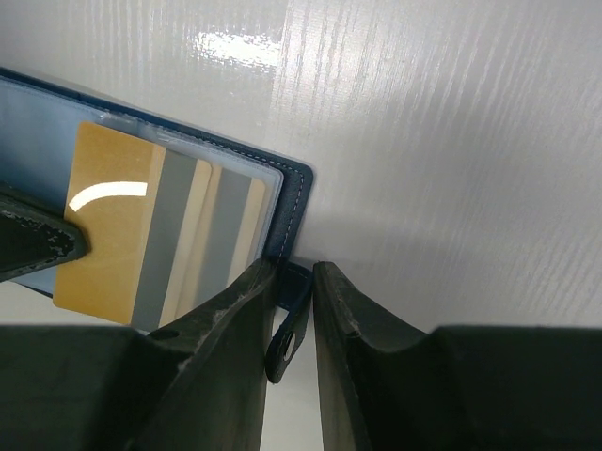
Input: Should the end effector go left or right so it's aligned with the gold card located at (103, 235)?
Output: Left.
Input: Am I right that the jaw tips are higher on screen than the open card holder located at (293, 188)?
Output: No.
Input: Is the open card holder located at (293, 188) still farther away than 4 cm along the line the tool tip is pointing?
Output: No.
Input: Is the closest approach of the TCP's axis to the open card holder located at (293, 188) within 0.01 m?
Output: No.
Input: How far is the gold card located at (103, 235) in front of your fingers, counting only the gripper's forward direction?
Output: About 15 mm.
